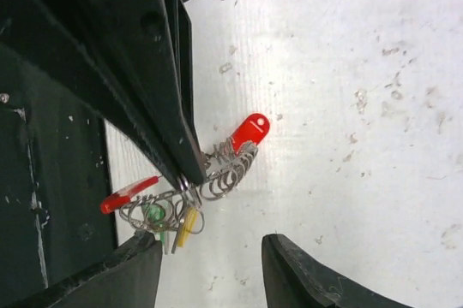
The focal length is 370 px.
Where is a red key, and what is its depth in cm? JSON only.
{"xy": [253, 129], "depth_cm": 32.0}
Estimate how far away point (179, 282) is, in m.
0.335
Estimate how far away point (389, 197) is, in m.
0.337
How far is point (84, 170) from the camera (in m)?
0.323
